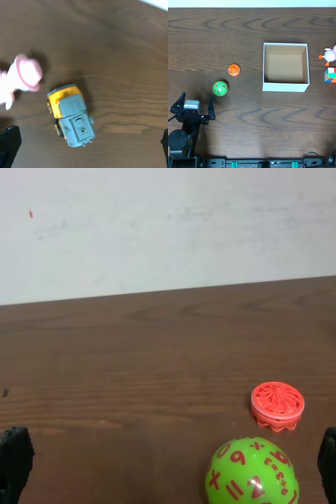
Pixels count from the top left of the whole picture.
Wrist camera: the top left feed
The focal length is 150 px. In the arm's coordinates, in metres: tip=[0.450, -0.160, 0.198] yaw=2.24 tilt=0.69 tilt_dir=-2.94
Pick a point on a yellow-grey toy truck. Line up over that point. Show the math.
Yellow-grey toy truck: at (72, 122)
Going straight down, the gripper lands at: (52, 119)
Gap right in the image ≈ 0.023 m
Gap up in the image ≈ -0.002 m
Image right, in the arm's axes = (cos(yaw), sin(yaw)) = (cos(2.24), sin(2.24)) = (-0.620, 0.784)
Image up, in the arm's axes = (-sin(yaw), cos(yaw)) = (-0.784, -0.620)
Move = gap right · image right + gap up · image up = 0.023 · (-0.620, 0.784) + (-0.002) · (-0.784, -0.620) = (-0.013, 0.019) m
Goal = tip + move = (0.450, -0.160) + (-0.013, 0.019) = (0.437, -0.141) m
Distance to move = √((-0.013)² + 0.019²) = 0.023 m
Lined up to begin with (within 0.02 m)? 0.023 ≥ 0.02, so no
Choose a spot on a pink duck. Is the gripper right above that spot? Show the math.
Pink duck: at (5, 84)
Going straight down, the gripper lands at: (52, 119)
Gap right in the image ≈ -0.079 m
Gap up in the image ≈ 0.056 m
Image right, in the arm's axes = (cos(yaw), sin(yaw)) = (cos(2.24), sin(2.24)) = (-0.620, 0.784)
Image up, in the arm's axes = (-sin(yaw), cos(yaw)) = (-0.784, -0.620)
Move = gap right · image right + gap up · image up = -0.079 · (-0.620, 0.784) + 0.056 · (-0.784, -0.620) = (0.005, -0.097) m
Goal = tip + move = (0.450, -0.160) + (0.005, -0.097) = (0.455, -0.257) m
Distance to move = √(0.005² + (-0.097)²) = 0.097 m
Lined up (within 0.02 m)? 0.097 ≥ 0.02, so no
